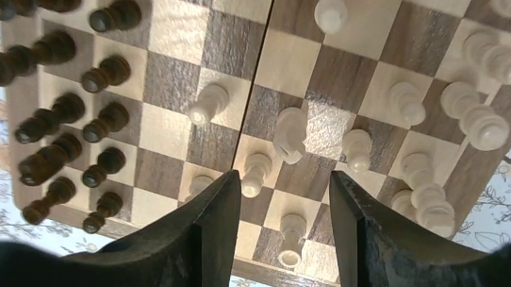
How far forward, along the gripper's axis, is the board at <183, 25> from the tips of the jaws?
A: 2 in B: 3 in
B
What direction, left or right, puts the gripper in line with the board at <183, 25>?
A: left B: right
A
